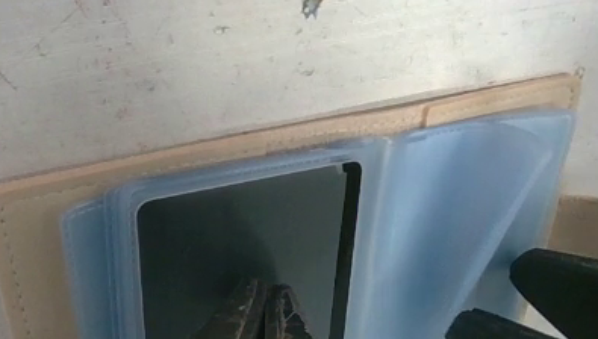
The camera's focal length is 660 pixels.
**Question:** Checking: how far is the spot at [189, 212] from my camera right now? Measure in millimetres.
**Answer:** About 140 mm.

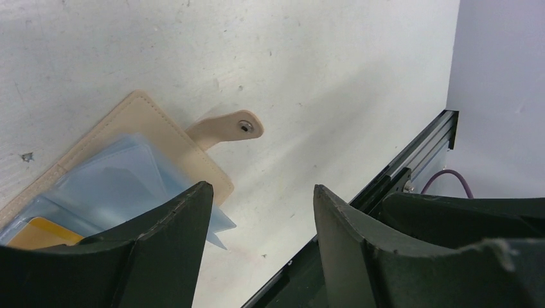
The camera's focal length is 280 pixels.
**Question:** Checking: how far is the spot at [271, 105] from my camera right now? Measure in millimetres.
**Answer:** About 233 mm.

